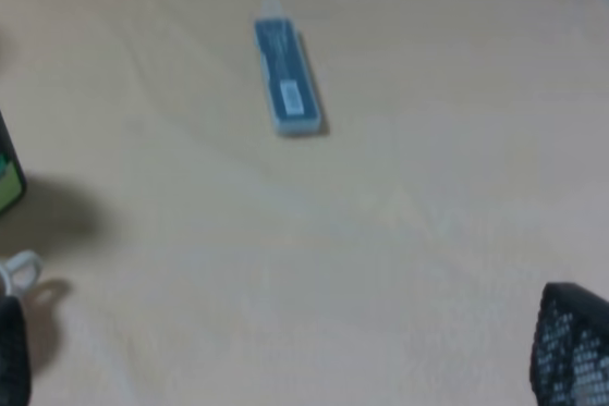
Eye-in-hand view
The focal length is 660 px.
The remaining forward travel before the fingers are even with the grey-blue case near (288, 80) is 40.0 centimeters.
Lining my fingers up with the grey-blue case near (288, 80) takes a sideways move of 2.9 centimeters right.
